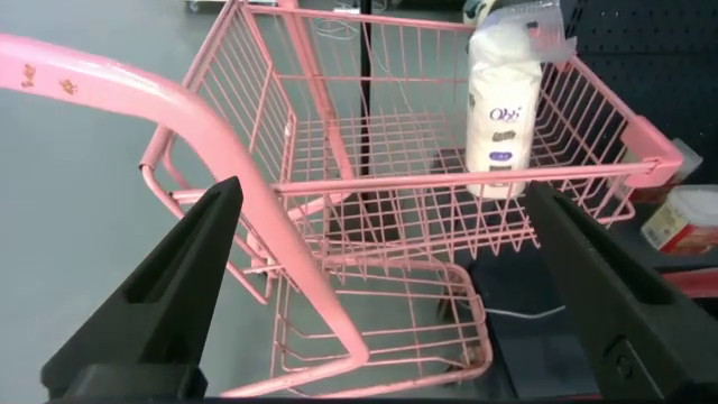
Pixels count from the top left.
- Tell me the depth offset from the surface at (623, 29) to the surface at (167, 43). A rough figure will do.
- 157 cm
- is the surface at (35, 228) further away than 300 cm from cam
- no
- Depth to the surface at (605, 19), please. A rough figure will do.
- 54 cm
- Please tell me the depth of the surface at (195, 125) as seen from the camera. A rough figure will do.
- 22 cm
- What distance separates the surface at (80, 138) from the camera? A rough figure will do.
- 150 cm
